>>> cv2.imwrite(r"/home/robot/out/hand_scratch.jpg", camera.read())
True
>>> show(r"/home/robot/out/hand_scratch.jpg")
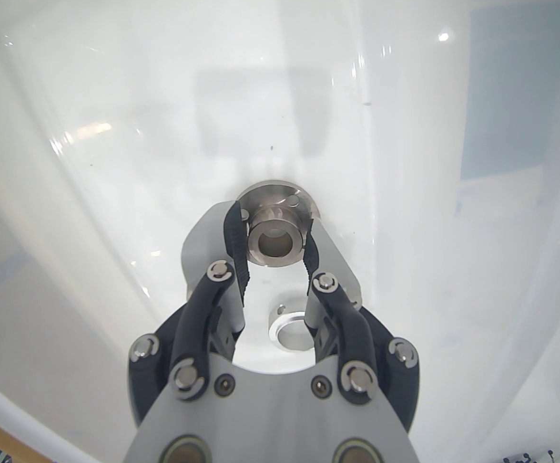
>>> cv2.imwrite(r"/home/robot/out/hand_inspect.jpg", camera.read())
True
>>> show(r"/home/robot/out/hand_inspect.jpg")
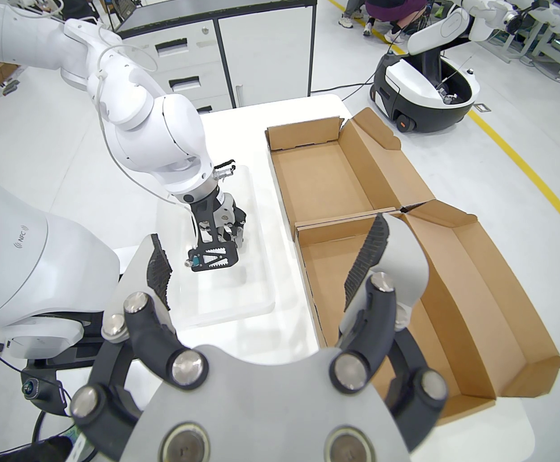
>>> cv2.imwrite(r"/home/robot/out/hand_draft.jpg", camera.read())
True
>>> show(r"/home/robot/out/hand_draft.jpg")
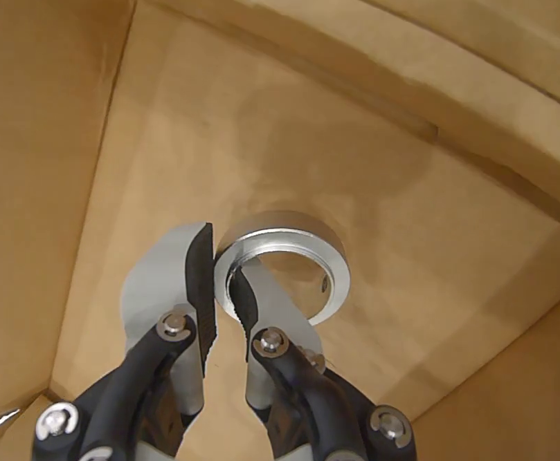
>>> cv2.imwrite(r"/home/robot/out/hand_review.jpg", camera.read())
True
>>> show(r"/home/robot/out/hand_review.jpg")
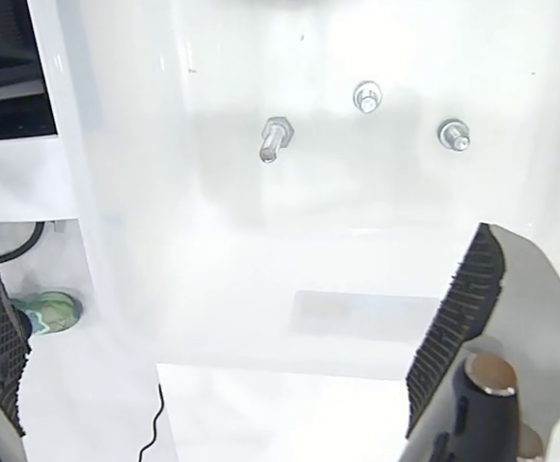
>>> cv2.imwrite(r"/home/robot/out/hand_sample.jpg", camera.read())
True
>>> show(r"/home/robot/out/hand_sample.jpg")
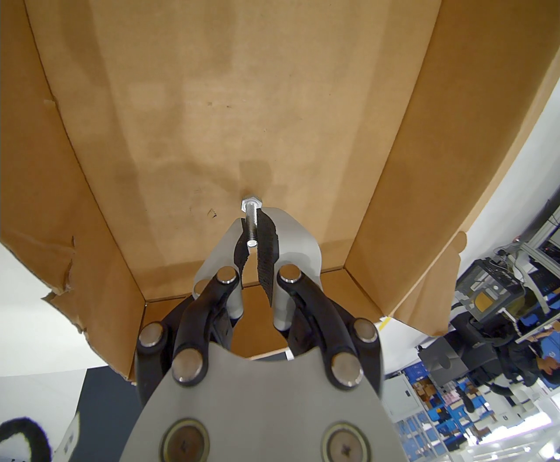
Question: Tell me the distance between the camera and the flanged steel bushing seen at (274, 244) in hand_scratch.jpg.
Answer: 13.4 centimeters

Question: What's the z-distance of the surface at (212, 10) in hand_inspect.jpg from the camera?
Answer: 69.6 centimeters

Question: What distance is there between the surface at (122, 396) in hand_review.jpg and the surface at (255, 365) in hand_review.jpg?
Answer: 123.6 centimeters

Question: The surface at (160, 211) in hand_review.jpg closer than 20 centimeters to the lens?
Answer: no

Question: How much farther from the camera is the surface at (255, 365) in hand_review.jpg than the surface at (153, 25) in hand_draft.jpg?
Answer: 3.9 centimeters

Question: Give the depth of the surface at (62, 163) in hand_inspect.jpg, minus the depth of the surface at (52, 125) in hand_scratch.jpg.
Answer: 147.8 centimeters

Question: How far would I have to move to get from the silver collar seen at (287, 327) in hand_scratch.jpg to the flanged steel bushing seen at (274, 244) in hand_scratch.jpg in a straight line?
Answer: 8.6 centimeters

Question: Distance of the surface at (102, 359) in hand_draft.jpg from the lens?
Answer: 20.6 centimeters

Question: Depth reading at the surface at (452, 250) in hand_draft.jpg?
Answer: 13.4 centimeters

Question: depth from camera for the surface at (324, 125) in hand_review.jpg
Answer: 22.4 centimeters

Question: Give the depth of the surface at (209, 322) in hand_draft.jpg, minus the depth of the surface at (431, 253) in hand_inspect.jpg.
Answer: -28.0 centimeters

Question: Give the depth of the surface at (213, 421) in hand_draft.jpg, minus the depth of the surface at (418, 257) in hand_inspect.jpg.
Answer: 11.2 centimeters

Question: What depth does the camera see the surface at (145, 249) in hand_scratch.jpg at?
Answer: 15.2 centimeters

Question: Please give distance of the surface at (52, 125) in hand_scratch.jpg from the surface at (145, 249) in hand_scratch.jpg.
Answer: 8.8 centimeters

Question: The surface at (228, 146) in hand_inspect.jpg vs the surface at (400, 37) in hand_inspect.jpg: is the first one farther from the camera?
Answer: no

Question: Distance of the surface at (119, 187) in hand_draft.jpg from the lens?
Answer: 16.1 centimeters

